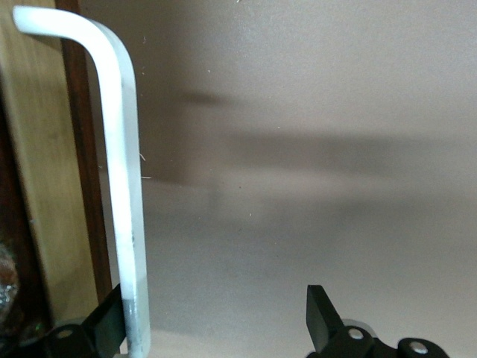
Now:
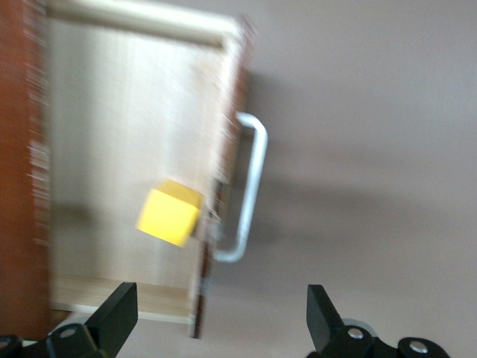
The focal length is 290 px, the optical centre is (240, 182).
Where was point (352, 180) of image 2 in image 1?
[442, 170]
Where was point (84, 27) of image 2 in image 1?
out of view
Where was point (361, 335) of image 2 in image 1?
on the gripper
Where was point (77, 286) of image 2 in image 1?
out of view
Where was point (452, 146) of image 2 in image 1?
out of view
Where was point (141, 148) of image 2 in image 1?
out of view
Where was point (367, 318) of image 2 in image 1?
out of view
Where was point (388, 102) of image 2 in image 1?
out of view
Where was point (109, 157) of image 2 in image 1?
out of view
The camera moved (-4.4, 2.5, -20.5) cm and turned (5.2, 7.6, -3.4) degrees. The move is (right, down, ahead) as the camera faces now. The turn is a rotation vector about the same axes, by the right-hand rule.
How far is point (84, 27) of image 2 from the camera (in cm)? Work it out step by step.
Same point in image 1: out of view, so can't triangulate
Depth ≈ 29.0 cm
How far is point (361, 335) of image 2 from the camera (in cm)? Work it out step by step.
Same point in image 1: it moves with the camera, so can't triangulate
Depth ≈ 10.1 cm
